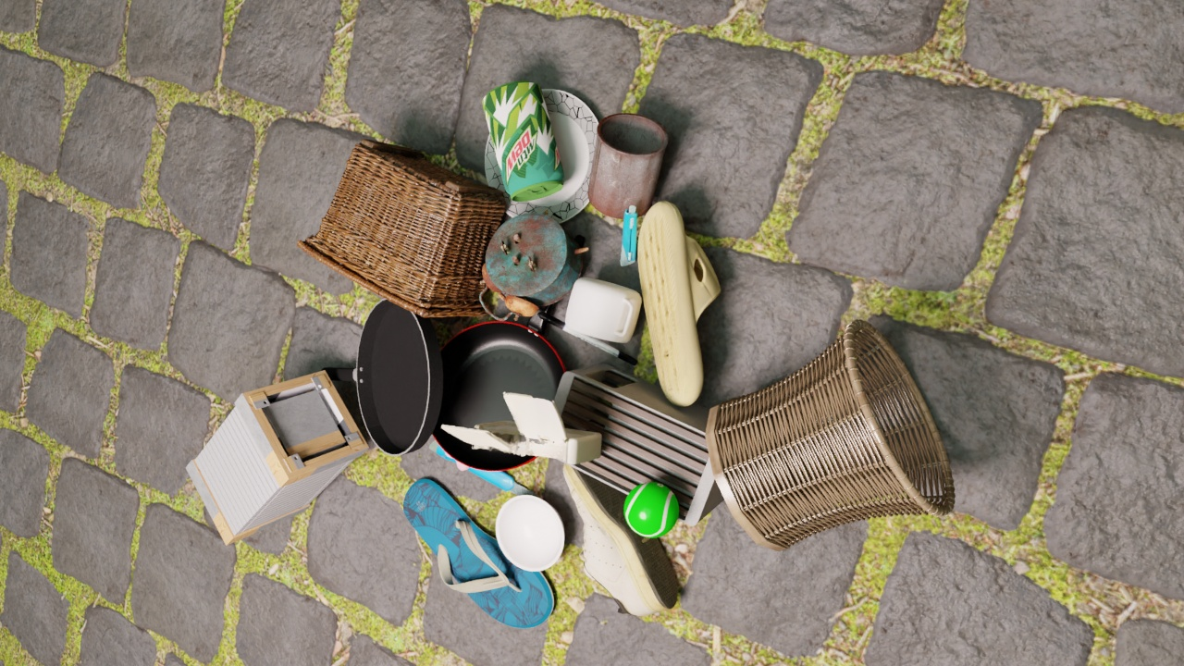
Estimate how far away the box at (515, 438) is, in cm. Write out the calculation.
Edges: (441, 425), (601, 452)
Real span across the line of sight: about 19.4 cm
Span in the image = sqrt((601 - 441)^2 + (452 - 425)^2) = 162 px
Focal length: about 850 px
Depth = focal length * real span / span in the image = 850 * 19.4 / 162 = 101.8 cm
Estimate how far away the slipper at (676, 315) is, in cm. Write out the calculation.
Edges: (662, 201), (693, 404)
Real span across the line of sight: about 26.4 cm
Span in the image = sqrt((693 - 662)^2 + (404 - 201)^2) = 205 px
Depth = focal length * real span / span in the image = 850 * 26.4 / 205 = 109.5 cm
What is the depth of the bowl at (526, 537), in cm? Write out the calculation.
Edges: (530, 494), (530, 571)
Real span across the line of sight: about 11.2 cm
Span in the image = 571 - 494 = 77 px
Depth = focal length * real span / span in the image = 850 * 11.2 / 77 = 123.6 cm
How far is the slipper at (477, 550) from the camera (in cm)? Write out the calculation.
Edges: (404, 498), (544, 622)
Real span across the line of sight: about 27.9 cm
Span in the image = sqrt((544 - 404)^2 + (622 - 498)^2) = 187 px
Depth = focal length * real span / span in the image = 850 * 27.9 / 187 = 126.8 cm
